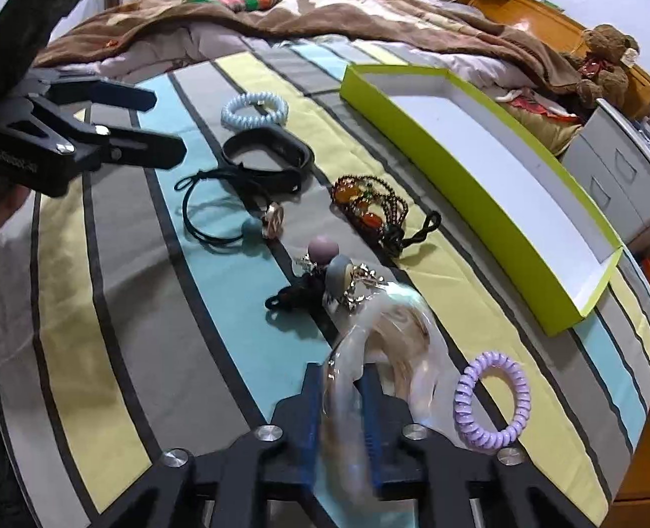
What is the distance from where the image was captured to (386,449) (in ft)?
0.22

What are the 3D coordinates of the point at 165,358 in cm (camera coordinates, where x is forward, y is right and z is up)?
(12.7, -7.7, -4.3)

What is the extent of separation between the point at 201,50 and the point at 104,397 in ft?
2.16

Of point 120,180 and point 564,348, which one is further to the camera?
point 120,180

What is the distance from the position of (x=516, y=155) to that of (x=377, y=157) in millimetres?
172

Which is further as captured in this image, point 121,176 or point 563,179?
point 563,179

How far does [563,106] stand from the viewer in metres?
0.74

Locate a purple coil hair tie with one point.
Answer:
(490,401)

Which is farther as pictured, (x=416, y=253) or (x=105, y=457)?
(x=416, y=253)

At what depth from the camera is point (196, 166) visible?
0.20 meters

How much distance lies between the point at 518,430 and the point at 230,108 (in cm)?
30.4

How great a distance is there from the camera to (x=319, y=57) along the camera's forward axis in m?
0.33

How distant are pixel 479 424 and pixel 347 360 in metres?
0.09

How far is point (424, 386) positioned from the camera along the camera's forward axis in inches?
4.93

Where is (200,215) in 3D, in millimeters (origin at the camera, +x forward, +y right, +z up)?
(174, -75, 30)

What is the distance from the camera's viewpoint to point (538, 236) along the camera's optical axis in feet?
0.69

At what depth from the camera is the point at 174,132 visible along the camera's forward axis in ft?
0.70

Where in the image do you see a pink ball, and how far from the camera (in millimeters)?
(323, 250), 146 millimeters

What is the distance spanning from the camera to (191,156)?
0.658ft
